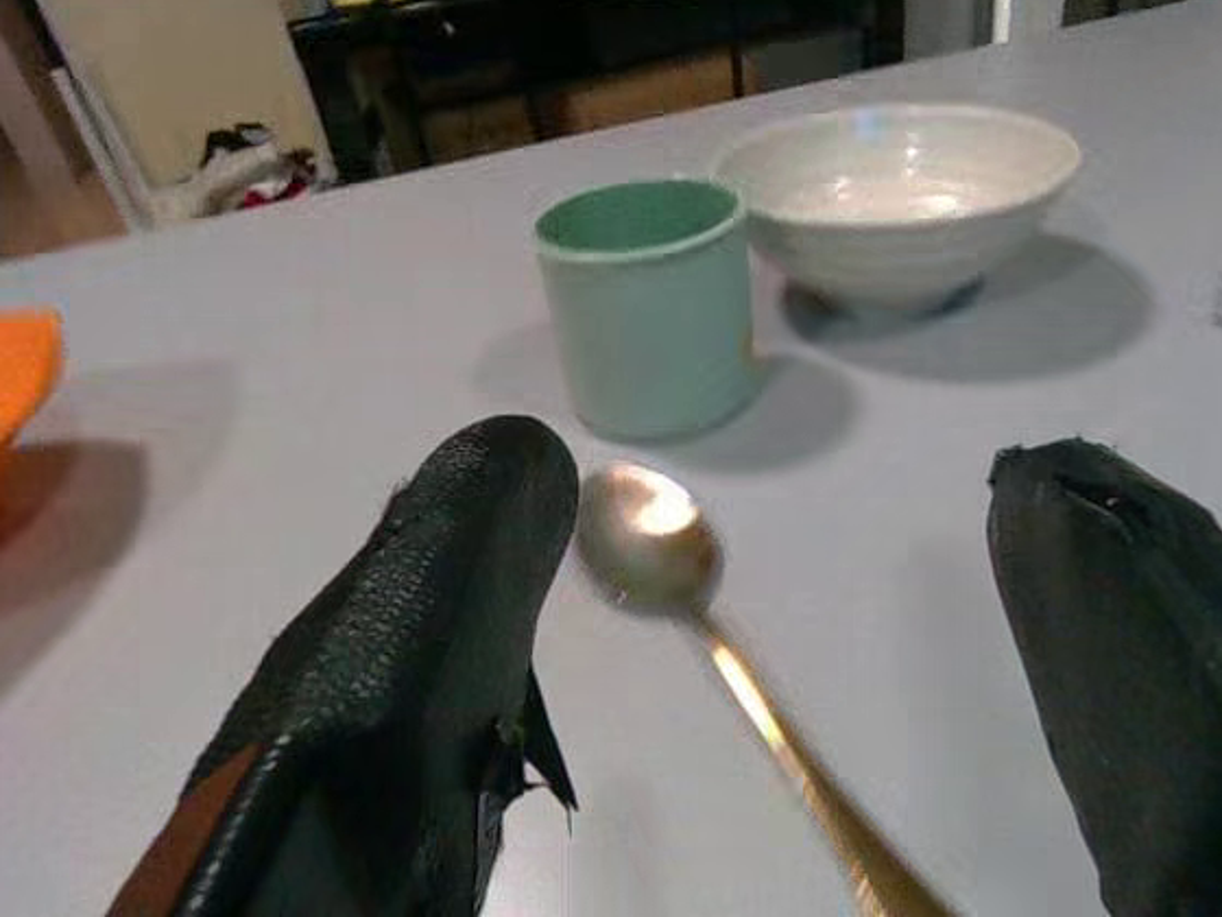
From the camera's view, which of the two is not the leftmost: the cup at (642, 260) or the handle at (876, 878)?
The handle.
Filling the blank in 'the handle at (876, 878) is to the ___ of the cup at (642, 260)', which word makes it false, left or right?
Left.
